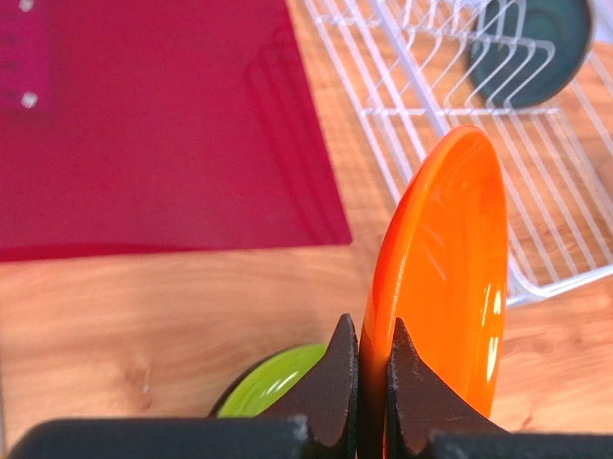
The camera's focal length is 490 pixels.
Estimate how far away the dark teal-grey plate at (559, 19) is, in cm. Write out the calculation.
True size ≈ 13.2 cm
Edge pixels: (468, 50), (588, 50)
Apparent size = 588 - 468 = 120 px
Depth = focal length × true size / apparent size = 490 × 13.2 / 120 = 53.9 cm
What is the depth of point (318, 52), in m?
0.47
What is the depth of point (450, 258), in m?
0.19
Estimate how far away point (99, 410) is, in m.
0.27
